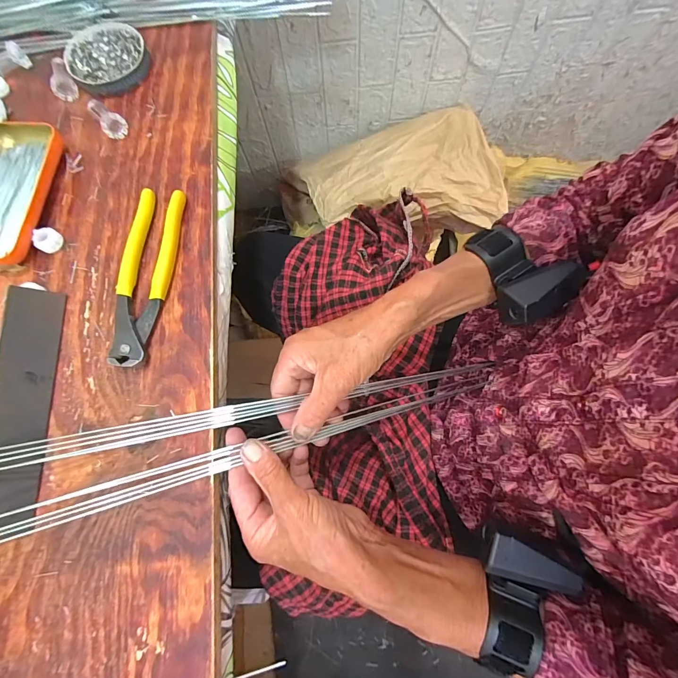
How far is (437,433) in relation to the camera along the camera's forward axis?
402 mm

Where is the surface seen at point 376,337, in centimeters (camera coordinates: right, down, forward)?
(2.9, -0.1, 27.4)

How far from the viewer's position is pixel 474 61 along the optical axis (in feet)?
2.519

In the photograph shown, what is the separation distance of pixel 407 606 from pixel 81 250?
1.307 feet

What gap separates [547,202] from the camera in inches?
11.65

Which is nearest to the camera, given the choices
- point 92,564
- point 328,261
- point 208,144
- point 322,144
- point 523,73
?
point 92,564

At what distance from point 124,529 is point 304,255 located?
13.82 inches

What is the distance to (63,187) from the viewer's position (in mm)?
347

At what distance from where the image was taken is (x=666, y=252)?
0.186 metres

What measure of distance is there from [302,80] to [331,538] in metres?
0.878

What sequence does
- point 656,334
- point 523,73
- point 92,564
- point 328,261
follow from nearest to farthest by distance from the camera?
point 656,334 < point 92,564 < point 328,261 < point 523,73

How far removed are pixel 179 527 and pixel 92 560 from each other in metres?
0.068

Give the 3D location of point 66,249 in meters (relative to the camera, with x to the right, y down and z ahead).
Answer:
(-0.253, -0.084, 0.330)

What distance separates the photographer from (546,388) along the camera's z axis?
26.9 cm

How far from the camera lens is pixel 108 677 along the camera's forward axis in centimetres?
24.8

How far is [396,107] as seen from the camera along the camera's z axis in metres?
0.865

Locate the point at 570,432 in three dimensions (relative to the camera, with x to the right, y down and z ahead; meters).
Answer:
(0.154, 0.062, 0.235)

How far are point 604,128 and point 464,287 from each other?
1052 millimetres

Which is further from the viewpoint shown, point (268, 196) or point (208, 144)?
point (268, 196)

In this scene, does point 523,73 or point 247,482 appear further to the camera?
point 523,73

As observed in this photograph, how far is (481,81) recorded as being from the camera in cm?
81.6

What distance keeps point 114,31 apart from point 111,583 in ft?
1.740

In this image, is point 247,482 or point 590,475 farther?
point 247,482
